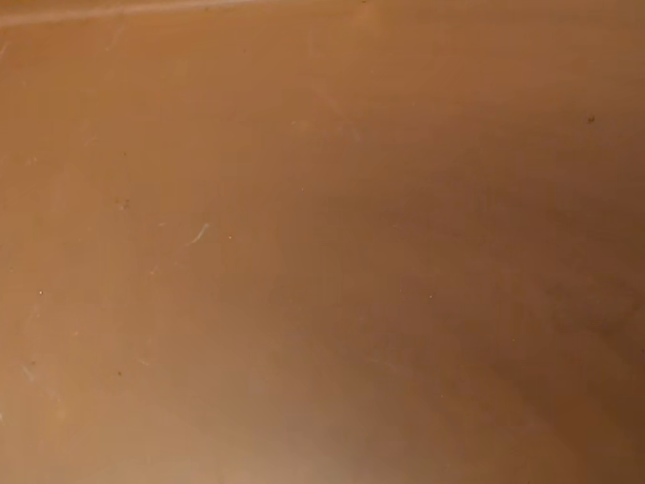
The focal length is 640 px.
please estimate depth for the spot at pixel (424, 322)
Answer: Approximately 0.181 m.
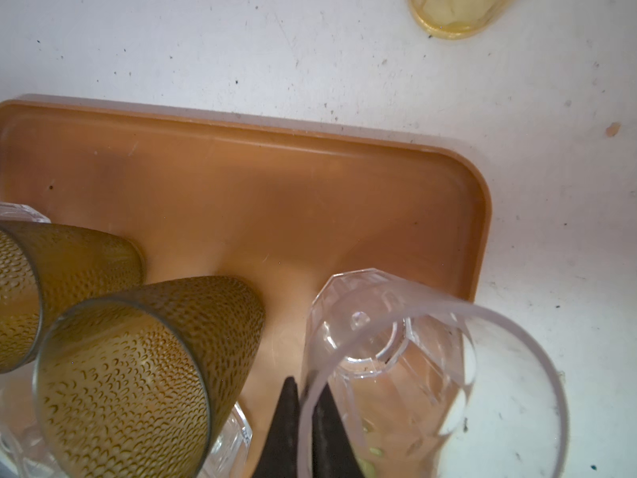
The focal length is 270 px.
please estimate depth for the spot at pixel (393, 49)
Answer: Approximately 0.169 m.
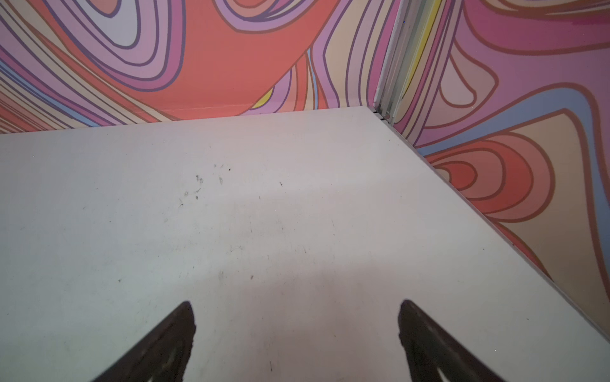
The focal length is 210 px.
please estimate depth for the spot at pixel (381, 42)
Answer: Approximately 0.388 m.
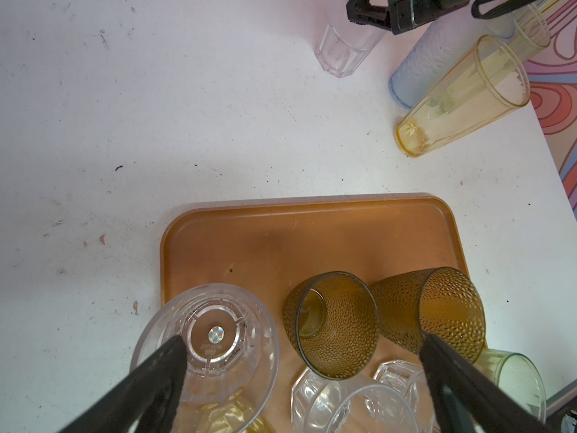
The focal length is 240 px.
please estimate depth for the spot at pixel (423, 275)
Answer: Approximately 0.207 m.
